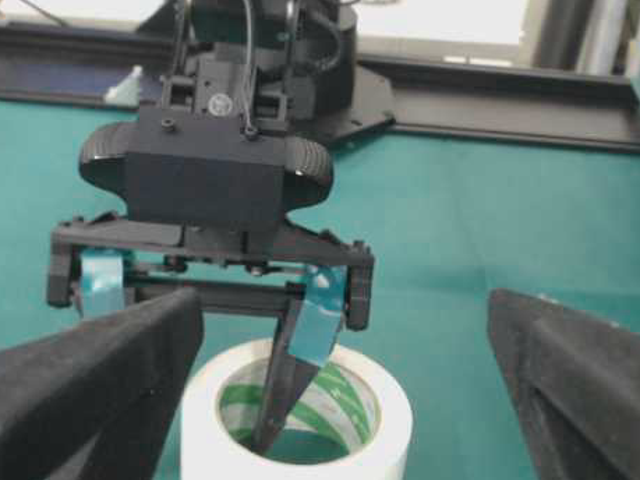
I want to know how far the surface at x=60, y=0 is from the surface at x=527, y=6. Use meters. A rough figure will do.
1.8 m.
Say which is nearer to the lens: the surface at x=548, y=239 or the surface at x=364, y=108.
The surface at x=548, y=239.
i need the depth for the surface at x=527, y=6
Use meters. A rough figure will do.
2.7 m.
